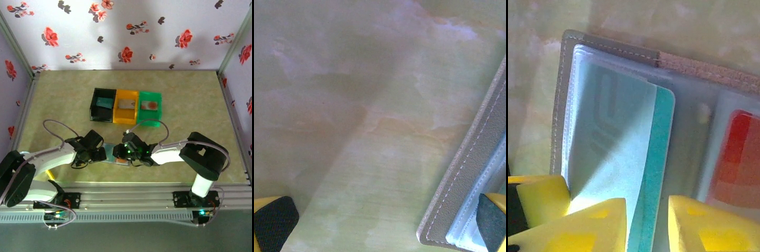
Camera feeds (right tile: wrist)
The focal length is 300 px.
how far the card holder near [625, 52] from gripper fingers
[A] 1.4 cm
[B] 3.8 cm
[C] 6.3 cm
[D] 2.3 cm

C

